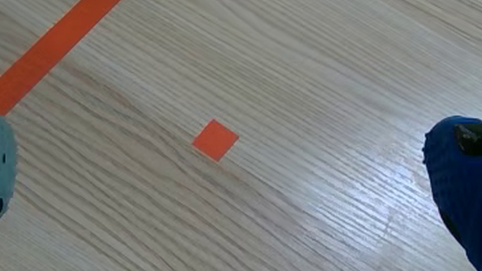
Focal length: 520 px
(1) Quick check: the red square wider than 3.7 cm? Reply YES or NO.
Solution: NO
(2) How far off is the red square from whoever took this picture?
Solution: 30.3 cm
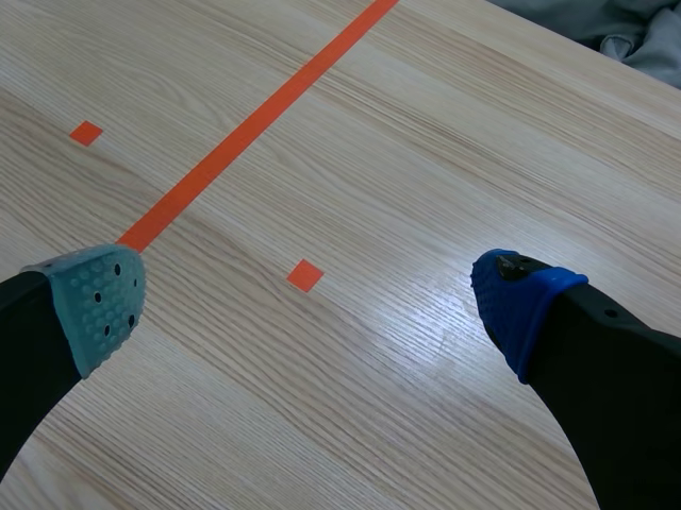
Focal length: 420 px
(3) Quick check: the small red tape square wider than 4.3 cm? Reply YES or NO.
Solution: NO
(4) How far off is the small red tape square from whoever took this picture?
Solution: 30.5 cm
